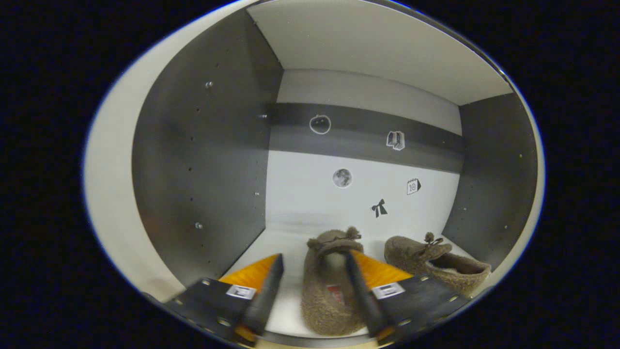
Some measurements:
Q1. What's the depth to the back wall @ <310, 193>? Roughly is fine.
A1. 33 cm.

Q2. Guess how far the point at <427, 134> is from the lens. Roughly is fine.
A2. 28 cm.

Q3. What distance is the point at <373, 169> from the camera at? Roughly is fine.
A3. 31 cm.

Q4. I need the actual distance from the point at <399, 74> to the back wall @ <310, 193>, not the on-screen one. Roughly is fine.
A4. 38 cm.

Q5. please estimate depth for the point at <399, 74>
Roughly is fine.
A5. 23 cm.

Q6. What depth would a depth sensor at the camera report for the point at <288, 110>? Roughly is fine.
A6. 31 cm.

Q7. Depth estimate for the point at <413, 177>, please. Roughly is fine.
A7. 30 cm.

